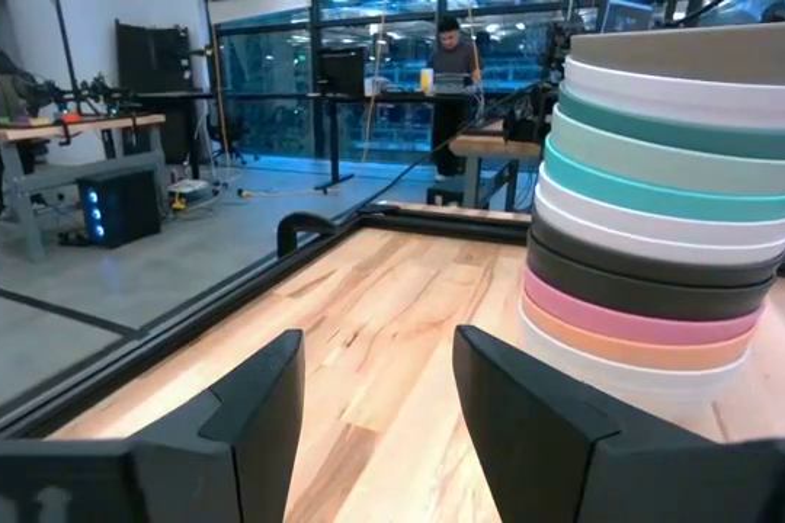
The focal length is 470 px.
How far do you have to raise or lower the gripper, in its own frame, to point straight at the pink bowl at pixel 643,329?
7.5 centimetres down.

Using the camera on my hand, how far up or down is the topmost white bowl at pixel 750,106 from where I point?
5.1 centimetres up.

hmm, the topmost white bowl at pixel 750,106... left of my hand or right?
Right.

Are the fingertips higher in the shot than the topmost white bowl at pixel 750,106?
No.

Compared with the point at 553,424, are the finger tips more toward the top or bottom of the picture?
Top.

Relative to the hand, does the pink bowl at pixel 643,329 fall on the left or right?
Right.

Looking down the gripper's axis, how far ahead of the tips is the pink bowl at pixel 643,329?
15.4 centimetres.

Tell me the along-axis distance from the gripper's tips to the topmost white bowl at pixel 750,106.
13.4 centimetres.

